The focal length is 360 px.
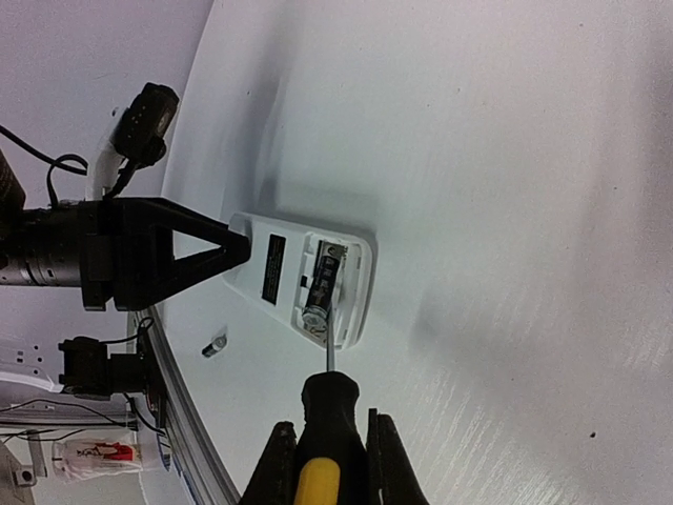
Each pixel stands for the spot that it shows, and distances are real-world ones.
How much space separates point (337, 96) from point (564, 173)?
13.7 cm

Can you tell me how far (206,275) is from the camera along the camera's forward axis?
0.680 feet

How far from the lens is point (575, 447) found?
81 millimetres

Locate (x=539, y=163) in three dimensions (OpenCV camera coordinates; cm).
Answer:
(6.8, -2.9, 10.1)

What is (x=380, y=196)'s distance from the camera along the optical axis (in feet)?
0.526

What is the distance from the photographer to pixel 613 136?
0.264 ft

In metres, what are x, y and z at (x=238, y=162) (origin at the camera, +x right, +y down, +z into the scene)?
(-0.079, -0.079, 0.302)

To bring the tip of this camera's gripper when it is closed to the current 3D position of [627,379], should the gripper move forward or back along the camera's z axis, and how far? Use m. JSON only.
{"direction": "back", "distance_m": 0.021}

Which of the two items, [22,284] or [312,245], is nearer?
[312,245]

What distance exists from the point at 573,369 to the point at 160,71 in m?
0.697

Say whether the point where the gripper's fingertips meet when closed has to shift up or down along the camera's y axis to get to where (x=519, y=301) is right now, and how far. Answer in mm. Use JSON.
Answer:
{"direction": "up", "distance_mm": 37}

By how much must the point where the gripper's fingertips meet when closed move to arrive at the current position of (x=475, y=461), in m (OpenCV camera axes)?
(0.053, 0.022, 0.014)

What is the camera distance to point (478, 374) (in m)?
0.113

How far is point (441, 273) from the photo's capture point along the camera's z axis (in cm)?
13.1

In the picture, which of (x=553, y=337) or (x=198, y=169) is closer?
(x=553, y=337)

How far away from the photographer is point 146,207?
7.34 inches

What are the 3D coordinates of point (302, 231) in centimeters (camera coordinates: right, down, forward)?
(-1.3, -1.0, 17.8)

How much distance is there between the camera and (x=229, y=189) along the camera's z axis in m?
0.310

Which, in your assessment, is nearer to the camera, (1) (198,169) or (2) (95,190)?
(2) (95,190)

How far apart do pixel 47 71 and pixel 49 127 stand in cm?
10.1

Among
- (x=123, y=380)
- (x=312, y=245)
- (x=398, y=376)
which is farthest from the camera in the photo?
(x=123, y=380)

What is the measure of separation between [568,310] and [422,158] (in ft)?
0.272

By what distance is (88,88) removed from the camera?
484 mm

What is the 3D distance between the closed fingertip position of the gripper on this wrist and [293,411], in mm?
117

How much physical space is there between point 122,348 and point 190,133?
38.5 cm

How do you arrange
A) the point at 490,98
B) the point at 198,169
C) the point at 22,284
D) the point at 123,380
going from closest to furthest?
1. the point at 490,98
2. the point at 22,284
3. the point at 198,169
4. the point at 123,380

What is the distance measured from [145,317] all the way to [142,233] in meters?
0.439
